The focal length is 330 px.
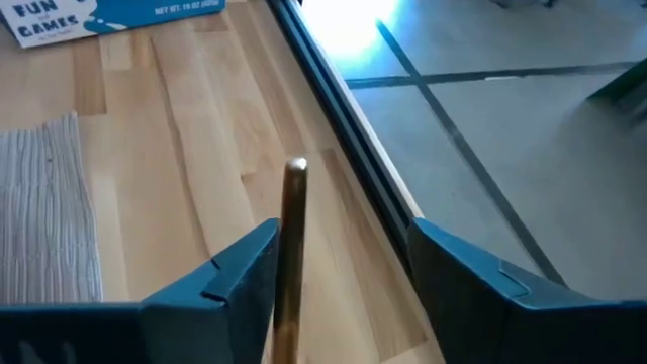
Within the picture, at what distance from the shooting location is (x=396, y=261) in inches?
10.33

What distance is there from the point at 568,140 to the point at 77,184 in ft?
7.99

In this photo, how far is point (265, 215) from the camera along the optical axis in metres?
0.26

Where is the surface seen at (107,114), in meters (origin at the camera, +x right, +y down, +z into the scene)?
(-0.176, -0.057, 0.275)

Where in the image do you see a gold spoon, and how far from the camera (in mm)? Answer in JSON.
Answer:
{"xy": [293, 232], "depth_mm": 90}

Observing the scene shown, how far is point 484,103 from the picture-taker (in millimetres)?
1986

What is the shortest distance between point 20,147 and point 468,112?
2029 millimetres

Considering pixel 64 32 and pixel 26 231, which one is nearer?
pixel 26 231

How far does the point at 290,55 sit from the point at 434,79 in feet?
6.13

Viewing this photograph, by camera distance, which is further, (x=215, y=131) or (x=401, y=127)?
(x=401, y=127)

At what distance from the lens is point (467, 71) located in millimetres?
2149

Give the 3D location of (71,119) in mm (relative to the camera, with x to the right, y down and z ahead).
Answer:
(-198, -50, 262)

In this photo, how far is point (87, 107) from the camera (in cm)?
27.4

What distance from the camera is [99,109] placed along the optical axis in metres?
0.28

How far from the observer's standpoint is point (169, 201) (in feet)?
0.81

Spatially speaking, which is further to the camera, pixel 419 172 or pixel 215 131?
pixel 419 172

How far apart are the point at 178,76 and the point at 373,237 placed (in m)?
0.24

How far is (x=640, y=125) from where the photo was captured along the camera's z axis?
223.9 cm
